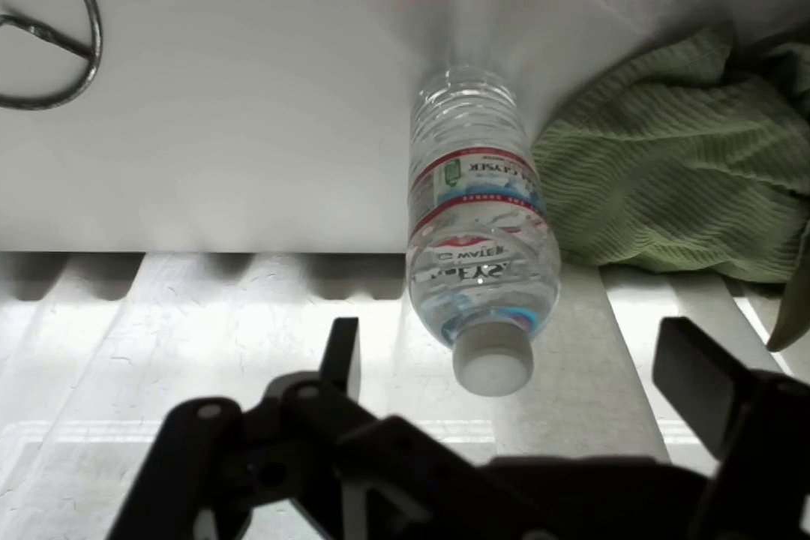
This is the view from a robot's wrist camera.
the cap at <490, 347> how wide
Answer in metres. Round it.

0.03 metres

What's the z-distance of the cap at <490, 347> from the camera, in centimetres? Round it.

18 centimetres

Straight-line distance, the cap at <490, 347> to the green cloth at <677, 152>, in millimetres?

213 millimetres

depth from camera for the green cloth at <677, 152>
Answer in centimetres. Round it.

32 centimetres

